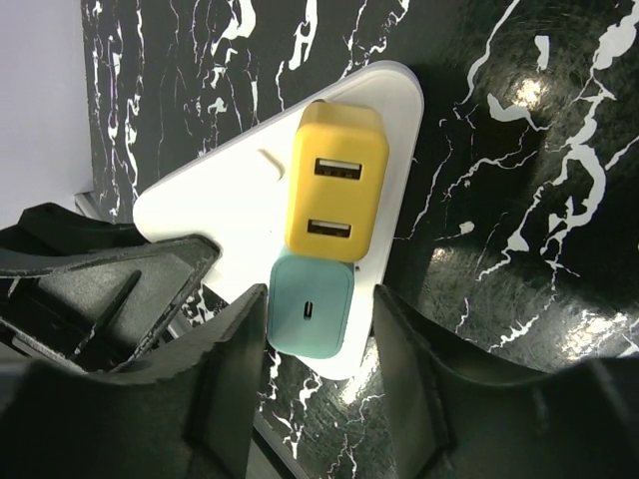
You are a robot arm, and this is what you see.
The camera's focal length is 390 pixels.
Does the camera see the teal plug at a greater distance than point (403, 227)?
no
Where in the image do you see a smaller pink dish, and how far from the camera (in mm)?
not in frame
